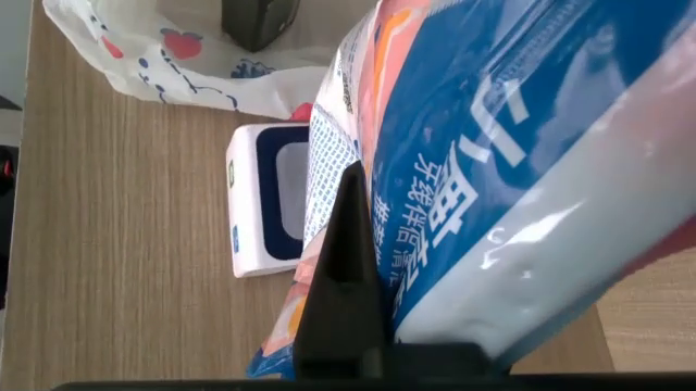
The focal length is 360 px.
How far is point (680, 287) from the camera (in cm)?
29.7
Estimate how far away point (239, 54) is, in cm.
29.2
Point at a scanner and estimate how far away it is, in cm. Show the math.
Location: (266, 196)
Opposite edges: (267, 124), (267, 274)
Size in pixels = 274 - 124 = 150 px
True size ≈ 9.2 cm
Distance from the camera = focal length · true size / size in pixels = 360 · 9.2 / 150 = 22.1 cm
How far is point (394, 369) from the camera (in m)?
0.060
